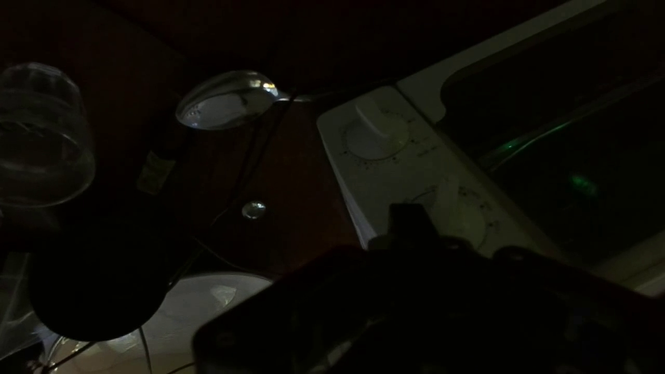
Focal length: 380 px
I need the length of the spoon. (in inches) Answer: 2.3 in
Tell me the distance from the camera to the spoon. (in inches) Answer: 9.0 in
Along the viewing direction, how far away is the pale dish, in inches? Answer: 15.8 in
